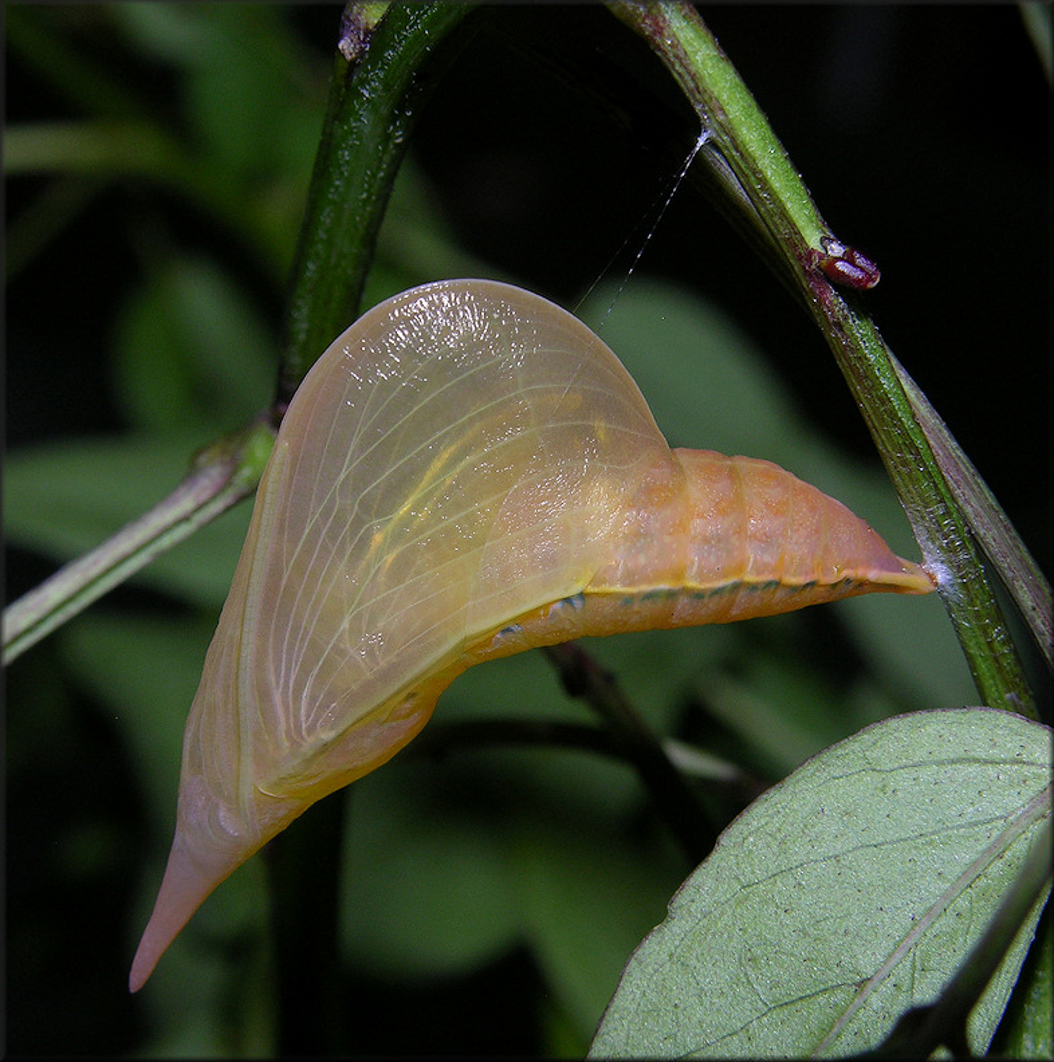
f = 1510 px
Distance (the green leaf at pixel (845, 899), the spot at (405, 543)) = 1 inch.
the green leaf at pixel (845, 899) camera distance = 2 inches.
